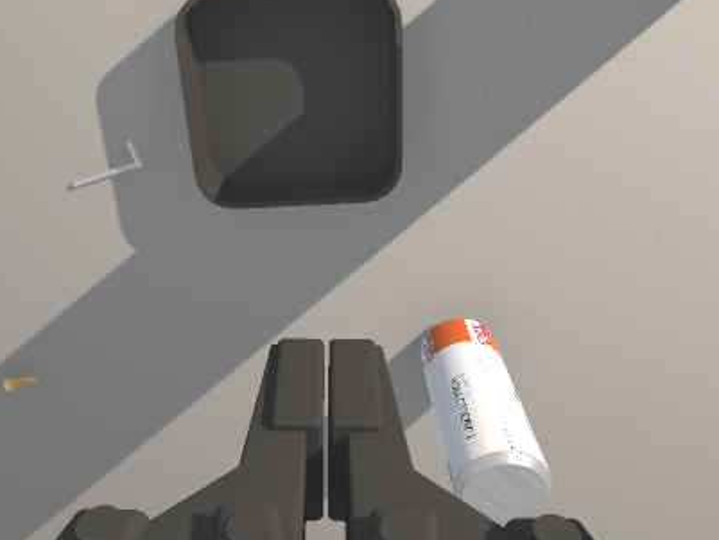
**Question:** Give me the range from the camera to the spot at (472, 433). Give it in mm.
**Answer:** approximately 370 mm

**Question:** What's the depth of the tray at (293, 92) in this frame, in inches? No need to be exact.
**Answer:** approximately 15 in

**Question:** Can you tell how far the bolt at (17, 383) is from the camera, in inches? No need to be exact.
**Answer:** approximately 18 in

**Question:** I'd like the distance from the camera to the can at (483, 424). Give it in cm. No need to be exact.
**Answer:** approximately 37 cm

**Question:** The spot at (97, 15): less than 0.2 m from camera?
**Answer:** nope

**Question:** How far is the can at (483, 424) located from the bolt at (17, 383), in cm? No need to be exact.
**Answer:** approximately 34 cm

